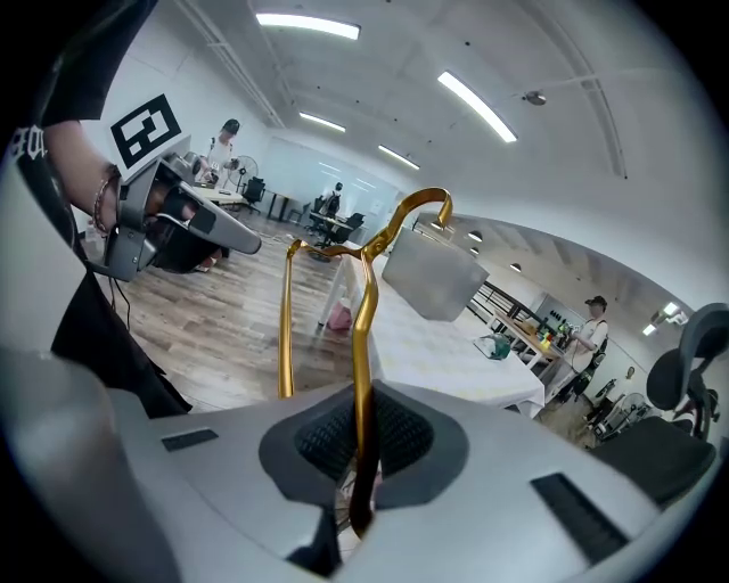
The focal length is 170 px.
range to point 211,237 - 0.132 m
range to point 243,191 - 4.333 m
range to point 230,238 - 0.149 m
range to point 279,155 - 4.532 m
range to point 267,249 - 2.697 m
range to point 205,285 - 1.337 m
